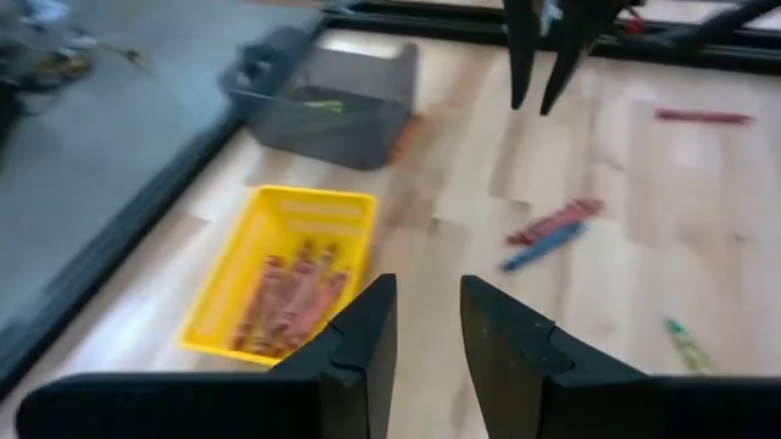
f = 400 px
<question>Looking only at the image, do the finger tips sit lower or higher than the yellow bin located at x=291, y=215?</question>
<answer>lower</answer>
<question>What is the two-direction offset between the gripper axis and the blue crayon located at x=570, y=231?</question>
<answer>right: 15.0 centimeters, then down: 7.4 centimeters</answer>
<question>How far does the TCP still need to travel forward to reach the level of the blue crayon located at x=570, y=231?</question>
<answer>24.0 centimeters</answer>
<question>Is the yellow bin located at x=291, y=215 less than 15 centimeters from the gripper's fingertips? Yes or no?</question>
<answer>no</answer>
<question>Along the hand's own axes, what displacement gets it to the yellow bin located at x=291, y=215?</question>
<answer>left: 10.7 centimeters, then down: 6.4 centimeters, then forward: 25.3 centimeters</answer>
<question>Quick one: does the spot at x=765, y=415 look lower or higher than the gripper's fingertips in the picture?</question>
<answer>lower</answer>
